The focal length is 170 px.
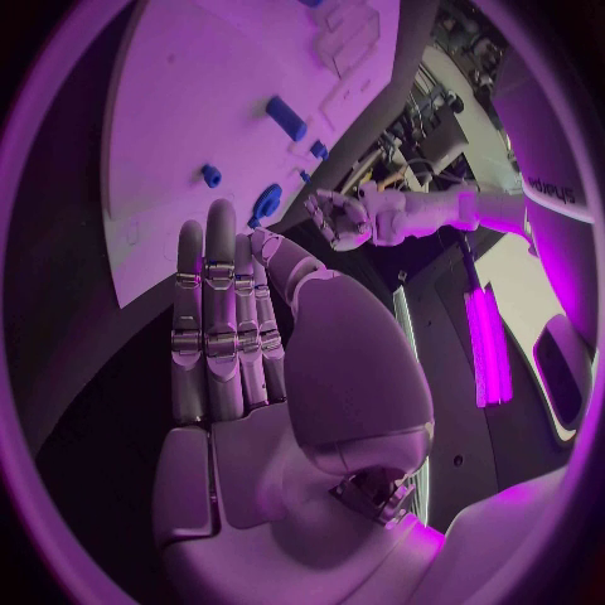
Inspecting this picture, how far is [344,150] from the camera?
39.7 cm

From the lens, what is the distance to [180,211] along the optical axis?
0.441 ft

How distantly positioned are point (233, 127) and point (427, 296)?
9.903 feet

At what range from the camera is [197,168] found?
0.367 feet

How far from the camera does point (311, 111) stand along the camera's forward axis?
167mm

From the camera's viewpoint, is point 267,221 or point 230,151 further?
point 267,221

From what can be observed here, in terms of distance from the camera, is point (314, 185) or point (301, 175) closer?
point (301, 175)

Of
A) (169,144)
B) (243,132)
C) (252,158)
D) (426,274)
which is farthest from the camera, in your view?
(426,274)

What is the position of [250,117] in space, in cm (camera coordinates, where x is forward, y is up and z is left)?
(11.4, 13.3, 4.3)

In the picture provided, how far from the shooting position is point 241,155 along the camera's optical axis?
146 mm

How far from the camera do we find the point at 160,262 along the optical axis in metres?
0.160

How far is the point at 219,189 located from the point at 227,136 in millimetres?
56

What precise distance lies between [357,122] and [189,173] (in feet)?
1.255

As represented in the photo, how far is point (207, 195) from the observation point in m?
0.151

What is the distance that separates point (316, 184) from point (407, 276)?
10.262ft

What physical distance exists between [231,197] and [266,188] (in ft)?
0.255

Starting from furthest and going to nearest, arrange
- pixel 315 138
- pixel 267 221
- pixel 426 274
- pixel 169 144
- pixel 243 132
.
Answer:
pixel 426 274
pixel 267 221
pixel 315 138
pixel 243 132
pixel 169 144

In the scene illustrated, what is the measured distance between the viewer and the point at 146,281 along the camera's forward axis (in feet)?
0.517

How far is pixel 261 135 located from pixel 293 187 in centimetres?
19.7

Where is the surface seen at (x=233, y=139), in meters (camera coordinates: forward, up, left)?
(0.120, 0.119, 0.059)

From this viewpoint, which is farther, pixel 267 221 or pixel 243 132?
pixel 267 221

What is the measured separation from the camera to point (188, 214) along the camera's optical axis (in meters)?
0.149

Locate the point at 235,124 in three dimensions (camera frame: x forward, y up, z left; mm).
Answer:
(108, 121, 54)
